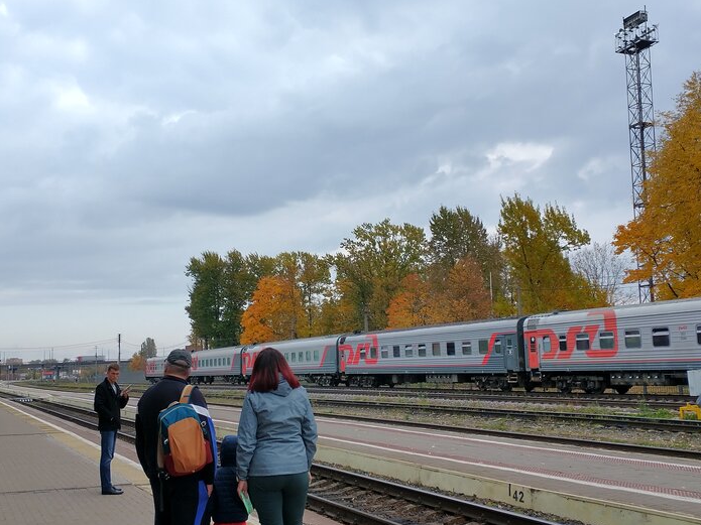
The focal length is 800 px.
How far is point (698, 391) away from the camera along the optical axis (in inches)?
738

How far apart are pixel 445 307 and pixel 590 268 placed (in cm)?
1469

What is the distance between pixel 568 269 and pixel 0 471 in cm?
3081

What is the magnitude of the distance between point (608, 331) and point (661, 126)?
35.2ft

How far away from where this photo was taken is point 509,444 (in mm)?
15546

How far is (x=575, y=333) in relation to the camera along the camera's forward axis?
88.4 feet

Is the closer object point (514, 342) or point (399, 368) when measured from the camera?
point (514, 342)

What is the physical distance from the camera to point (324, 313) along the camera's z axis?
6700 cm

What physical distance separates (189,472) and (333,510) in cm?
516

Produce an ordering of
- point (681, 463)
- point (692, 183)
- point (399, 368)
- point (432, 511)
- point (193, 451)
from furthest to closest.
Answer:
1. point (399, 368)
2. point (692, 183)
3. point (681, 463)
4. point (432, 511)
5. point (193, 451)

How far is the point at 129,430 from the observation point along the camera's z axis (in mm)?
22321

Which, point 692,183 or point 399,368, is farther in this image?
point 399,368

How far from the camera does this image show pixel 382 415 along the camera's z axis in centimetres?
2342

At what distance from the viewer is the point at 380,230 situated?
6420 centimetres

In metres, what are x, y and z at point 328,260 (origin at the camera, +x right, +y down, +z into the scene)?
(-2.00, -0.17, 71.79)

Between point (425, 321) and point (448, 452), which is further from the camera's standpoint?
point (425, 321)

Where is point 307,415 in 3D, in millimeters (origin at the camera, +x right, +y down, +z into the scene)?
(-289, 1021, 5291)

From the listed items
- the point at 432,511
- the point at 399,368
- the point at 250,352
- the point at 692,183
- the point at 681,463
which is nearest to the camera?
the point at 432,511

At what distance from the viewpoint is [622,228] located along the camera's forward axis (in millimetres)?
31200

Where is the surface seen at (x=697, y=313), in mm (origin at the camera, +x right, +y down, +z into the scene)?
(9982, 1483, 23099)

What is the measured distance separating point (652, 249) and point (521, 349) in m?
6.26

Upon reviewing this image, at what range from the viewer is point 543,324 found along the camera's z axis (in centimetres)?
2840

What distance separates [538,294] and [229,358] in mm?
24549
